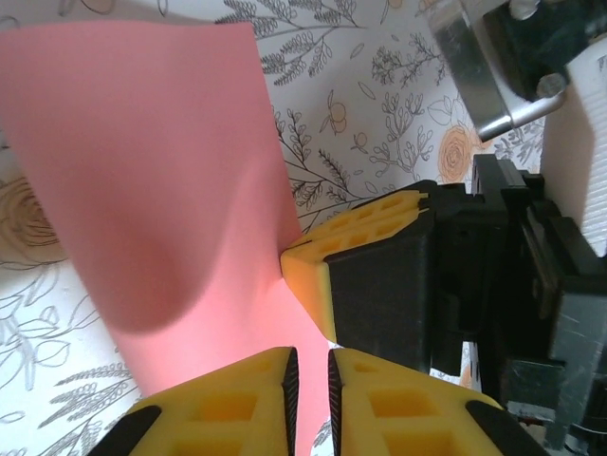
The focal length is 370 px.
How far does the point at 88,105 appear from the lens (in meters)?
0.103

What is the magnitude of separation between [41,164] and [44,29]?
3.5 cm

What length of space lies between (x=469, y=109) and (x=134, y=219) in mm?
105

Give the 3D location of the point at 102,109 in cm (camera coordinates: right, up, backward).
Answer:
(-5.9, 3.4, -10.6)

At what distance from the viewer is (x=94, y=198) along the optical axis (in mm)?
108

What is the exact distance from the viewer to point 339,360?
0.263 ft

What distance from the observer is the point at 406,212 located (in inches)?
5.23

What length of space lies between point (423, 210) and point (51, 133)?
0.115m

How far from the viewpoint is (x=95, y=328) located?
0.120 meters

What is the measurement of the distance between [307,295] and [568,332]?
0.084 meters

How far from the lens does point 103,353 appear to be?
0.404 feet

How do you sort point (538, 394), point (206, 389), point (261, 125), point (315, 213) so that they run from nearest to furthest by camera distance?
point (206, 389) < point (538, 394) < point (261, 125) < point (315, 213)

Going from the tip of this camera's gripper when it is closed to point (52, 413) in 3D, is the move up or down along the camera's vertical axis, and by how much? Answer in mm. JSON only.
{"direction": "down", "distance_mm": 25}

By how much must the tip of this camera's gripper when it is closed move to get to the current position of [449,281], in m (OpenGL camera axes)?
(0.045, 0.017, -0.027)

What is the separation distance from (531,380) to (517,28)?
84 millimetres

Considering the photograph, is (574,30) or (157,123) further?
(157,123)

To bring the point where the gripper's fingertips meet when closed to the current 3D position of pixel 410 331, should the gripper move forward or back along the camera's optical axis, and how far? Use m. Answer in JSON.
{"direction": "forward", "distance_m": 0.031}

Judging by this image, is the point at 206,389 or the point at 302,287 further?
the point at 302,287

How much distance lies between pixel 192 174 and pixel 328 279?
60 millimetres

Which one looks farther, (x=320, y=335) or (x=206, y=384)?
(x=320, y=335)

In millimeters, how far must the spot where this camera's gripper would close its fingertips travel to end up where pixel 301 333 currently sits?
88

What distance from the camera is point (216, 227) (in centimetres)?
13.8

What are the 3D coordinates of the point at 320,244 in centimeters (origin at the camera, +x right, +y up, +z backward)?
(0.5, -0.6, -14.5)

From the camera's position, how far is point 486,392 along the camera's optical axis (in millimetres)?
110

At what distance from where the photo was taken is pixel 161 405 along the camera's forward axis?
6.3 cm

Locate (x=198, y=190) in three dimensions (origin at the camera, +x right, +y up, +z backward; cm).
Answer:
(-3.8, 1.4, -13.1)

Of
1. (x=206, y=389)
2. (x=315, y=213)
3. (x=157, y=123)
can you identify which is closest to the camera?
(x=206, y=389)
